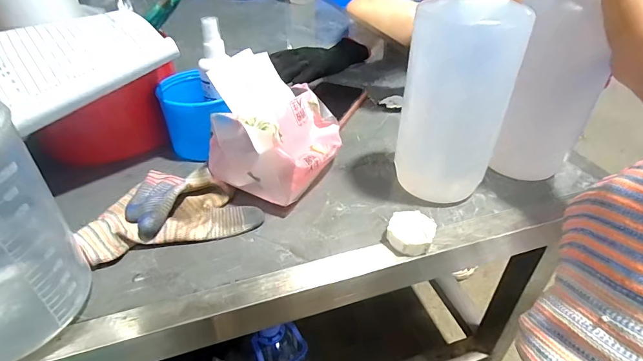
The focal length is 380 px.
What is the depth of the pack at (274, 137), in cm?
37.1
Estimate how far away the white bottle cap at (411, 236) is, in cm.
32.2
